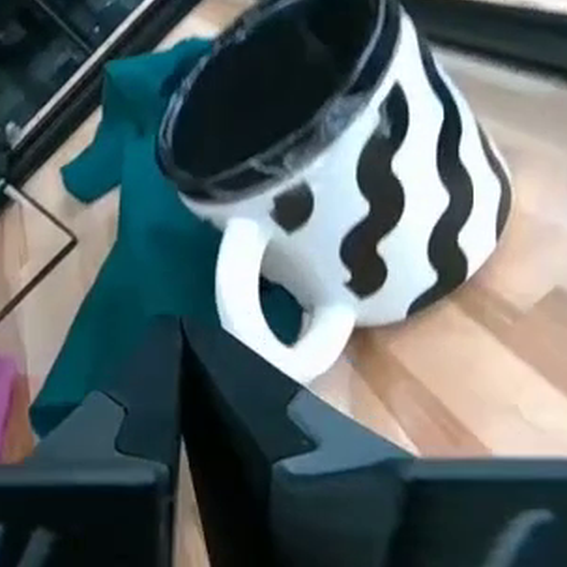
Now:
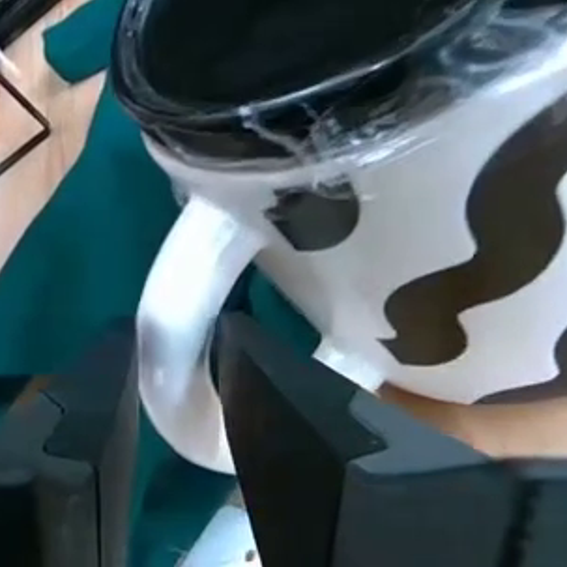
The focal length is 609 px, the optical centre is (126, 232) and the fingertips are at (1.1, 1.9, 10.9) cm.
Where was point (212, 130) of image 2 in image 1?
[235, 177]
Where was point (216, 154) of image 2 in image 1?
[240, 188]
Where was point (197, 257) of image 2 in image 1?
[242, 251]
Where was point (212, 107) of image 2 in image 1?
[233, 165]
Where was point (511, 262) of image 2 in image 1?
[387, 212]
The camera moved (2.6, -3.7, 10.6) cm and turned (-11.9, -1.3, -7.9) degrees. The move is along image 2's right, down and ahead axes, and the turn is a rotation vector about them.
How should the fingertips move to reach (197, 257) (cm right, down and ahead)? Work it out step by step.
Same point in image 1: (242, 251)
Lens distortion: small
Corrected for the turn = (242, 251) rotated by (11.9, 1.3, 7.9) degrees = (263, 141)
Shift in y = 141 − 257 = -116 px
Pixels from centre = 141 − 232 = -91 px
Depth = (focal length × move down − pixels from centre × move ahead) ÷ shift = (609 × (-3.7) − (-91) × 10.6) ÷ (-116) = (-2253.3 − (-964.6)) ÷ (-116) = -1288.7 ÷ (-116) = 11.1 cm
Right of the camera = (x − centre x) × depth ÷ focal length = (197 − 126) × 11.1 ÷ 609 = 1.3 cm
Down from the camera = (y − centre y) × depth ÷ focal length = (257 − 232) × 11.1 ÷ 609 = 0.5 cm
Offset = (right, down, depth) − fingertips = (1.3, 0.5, 11.1) − (1.1, 1.9, 10.9) = (0.2, -1.4, 0.2) cm
Between the fingers? maybe
